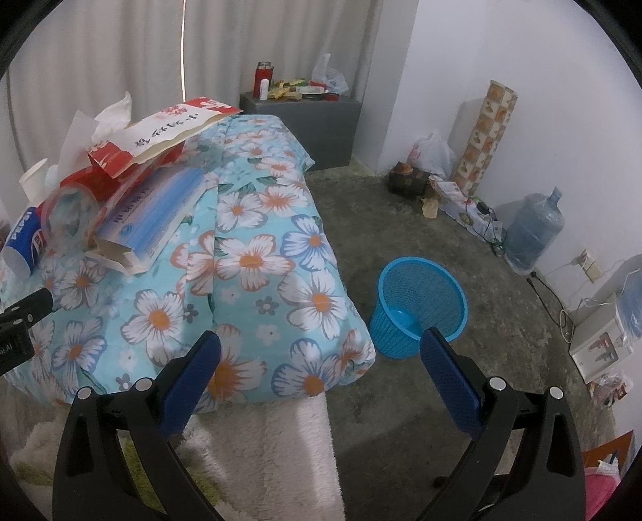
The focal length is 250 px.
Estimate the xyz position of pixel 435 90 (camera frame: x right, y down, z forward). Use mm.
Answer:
(645, -959, 992)

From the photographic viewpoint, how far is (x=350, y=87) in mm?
1223

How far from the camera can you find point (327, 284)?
220mm

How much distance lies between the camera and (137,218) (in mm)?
186

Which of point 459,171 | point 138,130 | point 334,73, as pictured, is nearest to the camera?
point 138,130

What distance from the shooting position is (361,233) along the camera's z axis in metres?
0.982

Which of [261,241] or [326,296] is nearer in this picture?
[326,296]

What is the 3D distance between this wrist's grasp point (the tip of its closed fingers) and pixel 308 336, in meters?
0.059

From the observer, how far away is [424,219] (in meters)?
1.108

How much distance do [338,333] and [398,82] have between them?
125.4cm

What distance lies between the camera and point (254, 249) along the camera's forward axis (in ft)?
0.757

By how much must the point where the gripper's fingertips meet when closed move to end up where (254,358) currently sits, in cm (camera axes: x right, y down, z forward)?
(-4.6, 3.1, 3.6)

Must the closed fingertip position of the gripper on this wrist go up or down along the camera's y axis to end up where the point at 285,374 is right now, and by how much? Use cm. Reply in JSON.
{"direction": "down", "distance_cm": 4.3}

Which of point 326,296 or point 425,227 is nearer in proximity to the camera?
point 326,296

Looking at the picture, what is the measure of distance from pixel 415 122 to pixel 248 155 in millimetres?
1189

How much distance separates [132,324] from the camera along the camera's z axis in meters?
0.152

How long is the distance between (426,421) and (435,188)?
105.6 centimetres

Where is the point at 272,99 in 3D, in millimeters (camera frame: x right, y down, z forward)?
(-203, -743, 915)

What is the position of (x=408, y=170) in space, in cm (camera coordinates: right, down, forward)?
(47.5, -49.9, 116.8)

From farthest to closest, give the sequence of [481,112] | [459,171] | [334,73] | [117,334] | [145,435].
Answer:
[459,171], [334,73], [481,112], [117,334], [145,435]

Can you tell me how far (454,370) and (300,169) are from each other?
35.1 centimetres

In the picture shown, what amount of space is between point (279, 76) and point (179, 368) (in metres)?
1.429

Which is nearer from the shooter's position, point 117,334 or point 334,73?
point 117,334

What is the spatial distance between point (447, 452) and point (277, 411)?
642mm

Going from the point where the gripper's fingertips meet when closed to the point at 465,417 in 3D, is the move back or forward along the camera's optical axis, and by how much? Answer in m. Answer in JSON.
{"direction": "back", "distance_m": 0.070}

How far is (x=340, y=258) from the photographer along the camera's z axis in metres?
0.882

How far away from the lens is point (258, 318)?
0.610 feet
